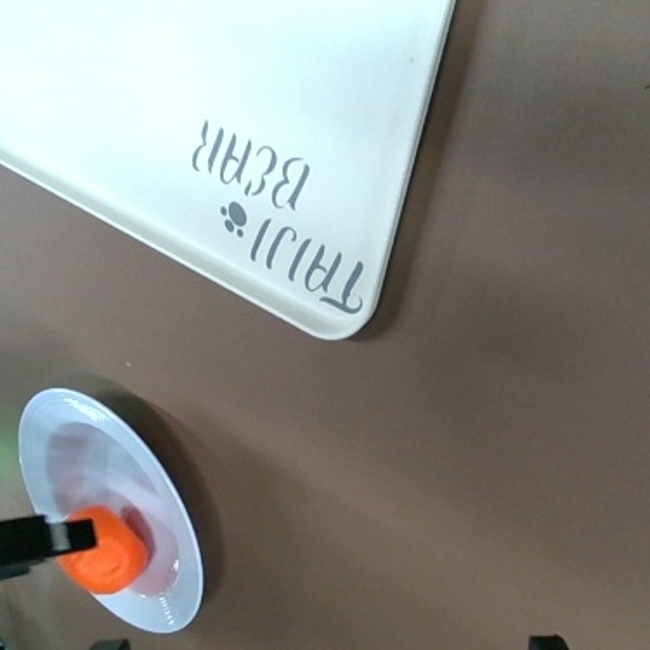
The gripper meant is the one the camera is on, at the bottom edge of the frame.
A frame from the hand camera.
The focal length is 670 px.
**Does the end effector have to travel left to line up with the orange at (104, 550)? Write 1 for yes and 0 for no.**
1

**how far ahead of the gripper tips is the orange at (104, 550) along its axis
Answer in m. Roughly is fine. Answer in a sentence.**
In the pointing direction, the distance still to close between the jaws and the orange at (104, 550) is 0.37 meters.

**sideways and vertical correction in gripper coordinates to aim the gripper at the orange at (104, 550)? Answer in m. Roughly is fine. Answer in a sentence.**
The alignment correction needed for the orange at (104, 550) in the gripper frame is 0.21 meters to the left and 0.10 meters down.

